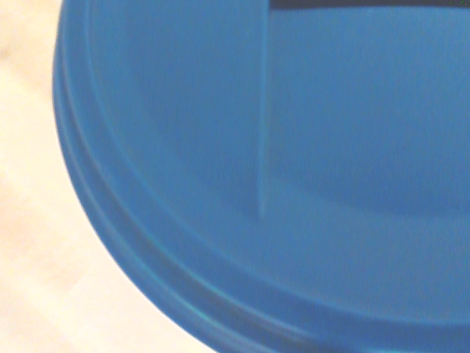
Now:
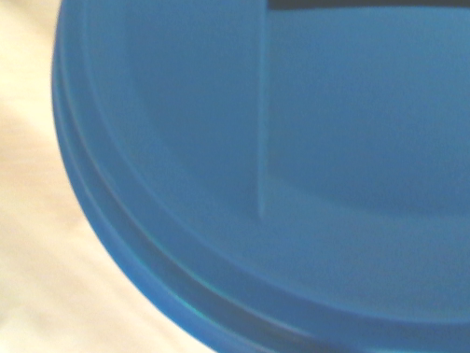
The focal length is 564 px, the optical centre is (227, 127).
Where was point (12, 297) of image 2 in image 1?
out of view
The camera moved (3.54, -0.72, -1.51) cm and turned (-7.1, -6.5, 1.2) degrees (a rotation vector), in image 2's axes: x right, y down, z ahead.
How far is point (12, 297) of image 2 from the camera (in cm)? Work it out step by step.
Same point in image 1: out of view, so can't triangulate
Depth ≈ 41.6 cm
